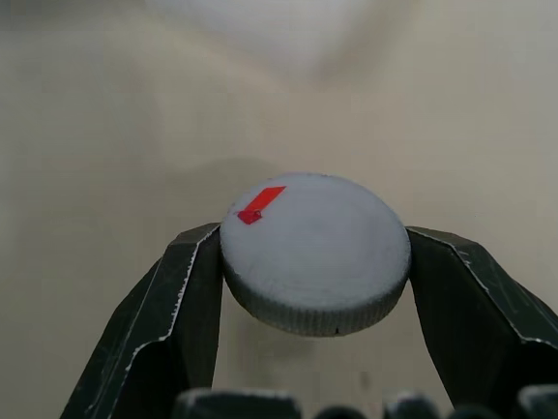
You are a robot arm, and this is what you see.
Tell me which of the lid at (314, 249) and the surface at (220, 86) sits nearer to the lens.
The lid at (314, 249).
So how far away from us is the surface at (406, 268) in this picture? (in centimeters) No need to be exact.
9 cm.
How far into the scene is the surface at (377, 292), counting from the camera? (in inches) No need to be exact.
3 in.
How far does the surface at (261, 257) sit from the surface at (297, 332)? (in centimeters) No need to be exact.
2 cm.
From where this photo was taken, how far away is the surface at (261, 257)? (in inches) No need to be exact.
3 in.
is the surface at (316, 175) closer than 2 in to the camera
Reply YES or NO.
NO.
